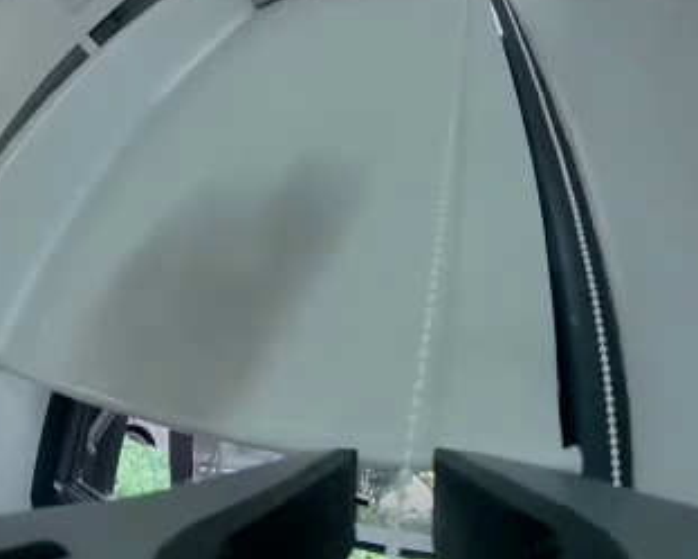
**Estimate the camera's range to the surface at 564,497.**
Around 55 millimetres.

**Estimate the camera's range to the surface at 627,331.**
Around 192 millimetres.

**Estimate the camera's range to the surface at 501,528.**
Around 61 millimetres.

**Estimate the camera's range to the surface at 600,223.**
Around 237 millimetres.

**Estimate the camera's range to the surface at 115,48.**
Around 575 millimetres.

**Estimate the camera's range to the surface at 106,97.**
Around 577 millimetres.

